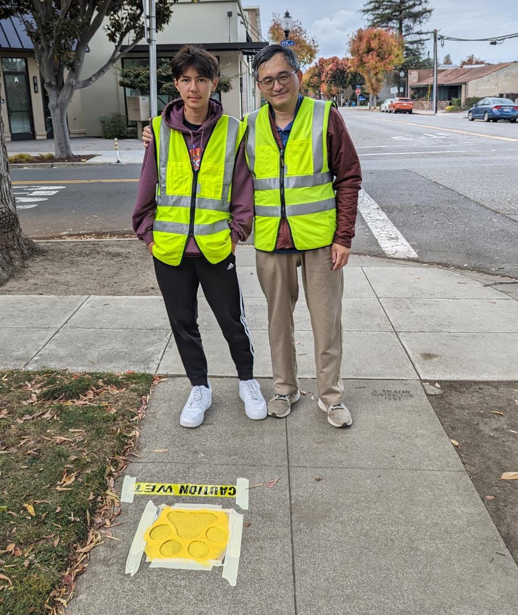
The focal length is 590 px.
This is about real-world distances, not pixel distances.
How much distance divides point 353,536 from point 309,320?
2.71 m

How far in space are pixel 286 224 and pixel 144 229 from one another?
2.54 ft

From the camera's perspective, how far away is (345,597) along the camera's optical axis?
2.25 meters

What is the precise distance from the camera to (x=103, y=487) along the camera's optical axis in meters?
2.86

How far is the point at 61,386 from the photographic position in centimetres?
381

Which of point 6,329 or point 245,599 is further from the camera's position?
point 6,329

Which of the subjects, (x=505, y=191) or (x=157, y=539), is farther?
(x=505, y=191)

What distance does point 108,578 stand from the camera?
235cm

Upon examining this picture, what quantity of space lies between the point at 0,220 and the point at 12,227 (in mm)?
182

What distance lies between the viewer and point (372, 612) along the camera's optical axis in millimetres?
2176

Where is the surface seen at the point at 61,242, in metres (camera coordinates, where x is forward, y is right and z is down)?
(7.84, -2.63, -0.87)

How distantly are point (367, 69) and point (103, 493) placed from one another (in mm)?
84489

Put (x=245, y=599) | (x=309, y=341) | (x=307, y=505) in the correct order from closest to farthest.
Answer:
1. (x=245, y=599)
2. (x=307, y=505)
3. (x=309, y=341)

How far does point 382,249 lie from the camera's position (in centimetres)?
778

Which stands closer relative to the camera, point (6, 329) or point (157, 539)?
point (157, 539)

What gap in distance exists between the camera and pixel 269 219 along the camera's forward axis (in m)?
3.14

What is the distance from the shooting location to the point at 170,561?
2.42 metres

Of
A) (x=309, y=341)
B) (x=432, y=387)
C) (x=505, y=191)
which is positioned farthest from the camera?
(x=505, y=191)

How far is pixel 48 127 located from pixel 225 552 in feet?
90.0

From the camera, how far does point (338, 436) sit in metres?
3.33

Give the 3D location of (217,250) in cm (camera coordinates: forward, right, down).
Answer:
(312, -22, -30)

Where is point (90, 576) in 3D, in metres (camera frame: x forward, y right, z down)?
(2.36, -0.68, 1.08)

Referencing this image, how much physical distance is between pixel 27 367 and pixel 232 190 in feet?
6.81
